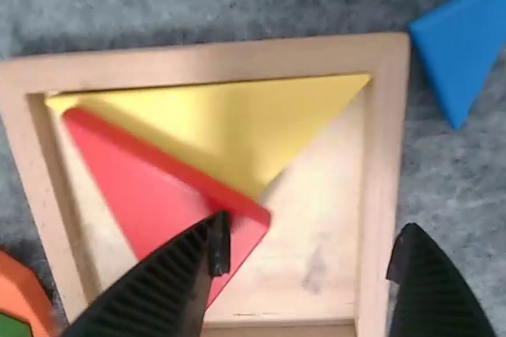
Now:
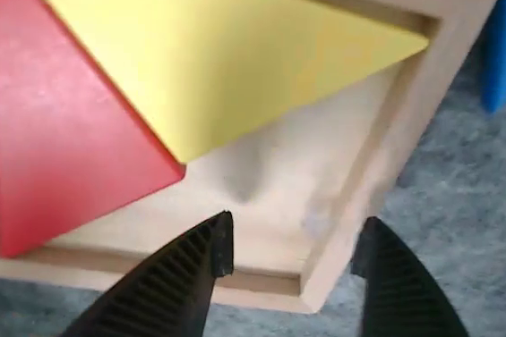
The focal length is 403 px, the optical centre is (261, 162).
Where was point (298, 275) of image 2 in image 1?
[352, 320]
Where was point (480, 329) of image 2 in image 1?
out of view
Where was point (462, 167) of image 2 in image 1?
[464, 183]
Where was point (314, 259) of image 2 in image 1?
[358, 299]
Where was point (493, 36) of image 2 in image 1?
[427, 71]
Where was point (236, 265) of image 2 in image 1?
[294, 320]
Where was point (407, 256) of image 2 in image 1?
on the gripper
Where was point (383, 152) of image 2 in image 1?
[374, 186]
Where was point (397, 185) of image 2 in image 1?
[409, 213]
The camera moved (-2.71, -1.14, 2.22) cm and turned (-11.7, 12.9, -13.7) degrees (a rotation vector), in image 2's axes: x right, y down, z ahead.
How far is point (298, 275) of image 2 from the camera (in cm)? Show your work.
Match in image 1: (352, 320)
Lens distortion: small
With the camera's turn undone = (352, 320) rotated by (11.7, -12.9, 13.7) degrees = (230, 235)
Shift in x = 230 - 298 = -68 px
Pixels from centre = 230 - 261 = -31 px
Depth = (focal length * move right - pixels from centre * move ahead) / shift = (403 * (-2.71) - (-31) * 2.22) / (-68) = (-1092.13 - (-68.82)) / (-68) = -1023.31 / (-68) = 15.0 cm
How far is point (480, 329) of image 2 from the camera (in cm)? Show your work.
Match in image 1: out of view, so can't triangulate
Estimated depth ≈ 18.2 cm
